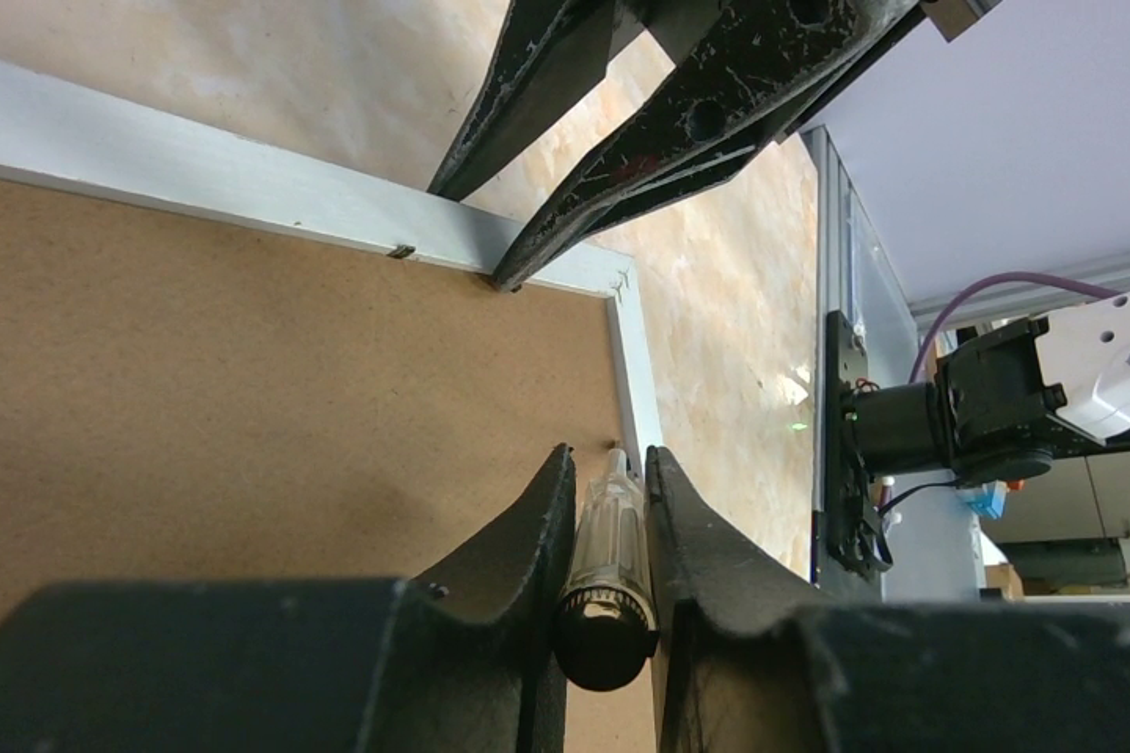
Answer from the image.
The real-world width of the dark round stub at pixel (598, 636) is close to 13 millimetres.
